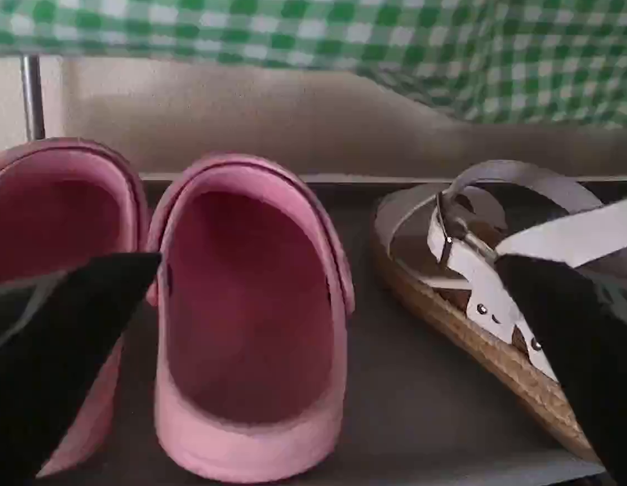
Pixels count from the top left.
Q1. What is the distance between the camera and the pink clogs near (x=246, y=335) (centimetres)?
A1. 25.4cm

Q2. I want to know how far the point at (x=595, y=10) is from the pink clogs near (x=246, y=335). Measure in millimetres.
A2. 201mm

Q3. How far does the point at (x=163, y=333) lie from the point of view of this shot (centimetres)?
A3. 23.0cm

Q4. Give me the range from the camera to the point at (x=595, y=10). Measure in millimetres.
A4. 92mm

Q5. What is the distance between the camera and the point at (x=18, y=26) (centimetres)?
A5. 7.0cm

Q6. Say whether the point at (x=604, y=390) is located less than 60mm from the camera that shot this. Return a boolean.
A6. false

